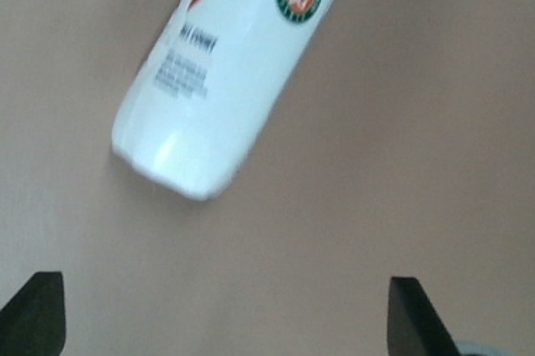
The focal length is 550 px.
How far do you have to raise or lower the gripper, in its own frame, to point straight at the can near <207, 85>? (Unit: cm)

Up 5.9 cm.

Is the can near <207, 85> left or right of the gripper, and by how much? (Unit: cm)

Left 1.6 cm.

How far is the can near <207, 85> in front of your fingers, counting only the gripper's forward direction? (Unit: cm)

About 11.6 cm.

